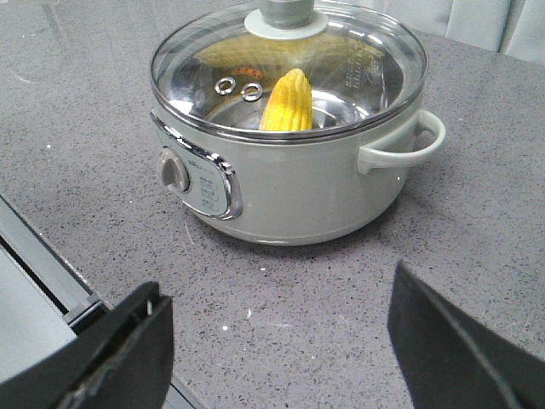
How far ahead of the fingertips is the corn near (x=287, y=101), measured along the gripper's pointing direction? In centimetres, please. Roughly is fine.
32 cm
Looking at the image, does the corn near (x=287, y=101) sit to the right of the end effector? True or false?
True
